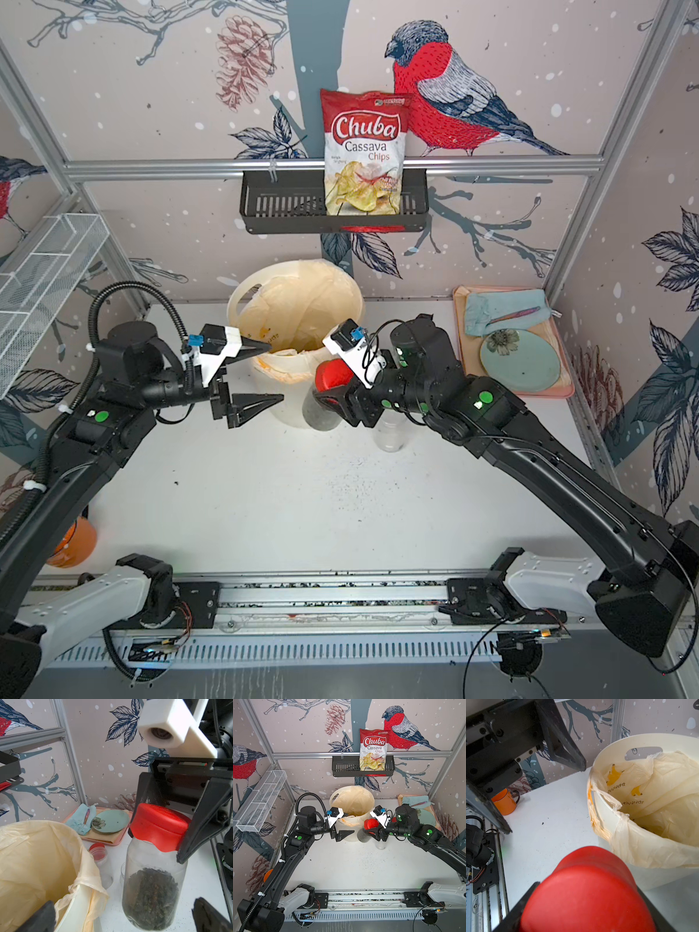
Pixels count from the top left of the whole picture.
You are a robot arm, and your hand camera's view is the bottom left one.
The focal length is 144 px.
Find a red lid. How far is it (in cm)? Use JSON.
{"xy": [159, 825], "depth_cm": 13.7}
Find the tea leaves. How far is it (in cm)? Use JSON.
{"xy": [150, 898], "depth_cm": 15.8}
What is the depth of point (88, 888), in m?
0.184
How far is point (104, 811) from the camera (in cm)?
83.0
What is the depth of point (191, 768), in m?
0.154
